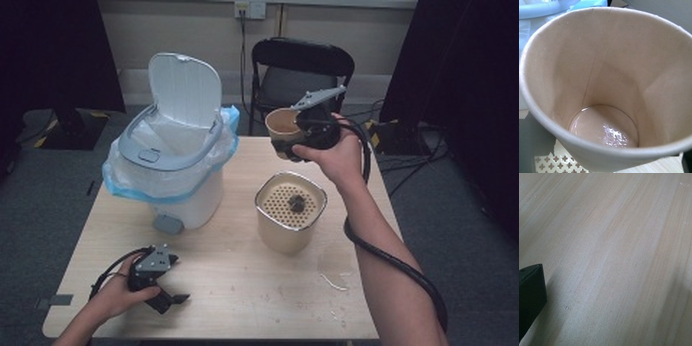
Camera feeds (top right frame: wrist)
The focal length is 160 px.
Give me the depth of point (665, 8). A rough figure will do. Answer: Roughly 149 centimetres.
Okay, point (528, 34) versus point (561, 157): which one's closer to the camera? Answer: I'd say point (528, 34).
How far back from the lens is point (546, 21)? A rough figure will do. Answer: Around 18 centimetres.
